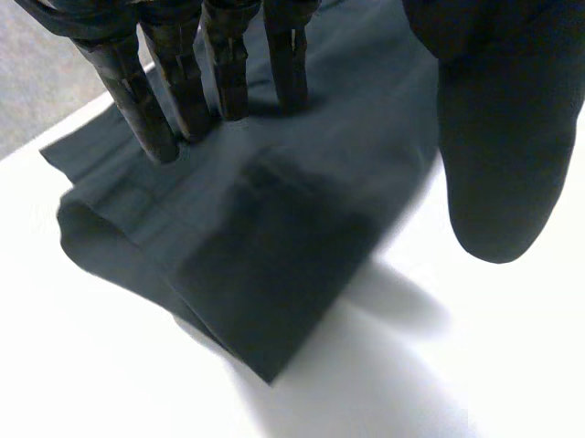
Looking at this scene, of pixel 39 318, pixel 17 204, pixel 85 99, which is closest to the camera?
pixel 39 318

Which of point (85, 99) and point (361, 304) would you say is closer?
point (361, 304)

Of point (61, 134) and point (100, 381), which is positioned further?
point (61, 134)

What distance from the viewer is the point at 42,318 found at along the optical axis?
1.184ft

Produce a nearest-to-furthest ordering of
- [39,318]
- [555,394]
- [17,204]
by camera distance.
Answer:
[555,394] → [39,318] → [17,204]

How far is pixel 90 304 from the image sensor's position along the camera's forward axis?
14.26 inches

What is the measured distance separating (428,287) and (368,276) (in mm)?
53

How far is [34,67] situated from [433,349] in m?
0.745

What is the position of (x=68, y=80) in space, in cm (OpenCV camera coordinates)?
(-41.0, -25.8, 64.7)

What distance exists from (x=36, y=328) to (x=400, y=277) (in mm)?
359

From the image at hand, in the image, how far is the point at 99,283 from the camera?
36.4 cm

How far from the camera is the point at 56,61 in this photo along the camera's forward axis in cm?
62.7

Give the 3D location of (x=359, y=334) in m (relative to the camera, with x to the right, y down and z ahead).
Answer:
(0.055, 0.093, 0.295)

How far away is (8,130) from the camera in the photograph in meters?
0.623

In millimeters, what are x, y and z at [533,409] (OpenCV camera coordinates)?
(164, 129, 244)

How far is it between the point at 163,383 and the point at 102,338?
0.273 feet

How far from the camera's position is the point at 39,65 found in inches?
24.23

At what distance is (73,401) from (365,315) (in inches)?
10.18

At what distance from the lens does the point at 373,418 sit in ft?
0.835

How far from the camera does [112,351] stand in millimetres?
325

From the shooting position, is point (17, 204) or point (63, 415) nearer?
point (63, 415)

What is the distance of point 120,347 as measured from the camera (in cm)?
32.7
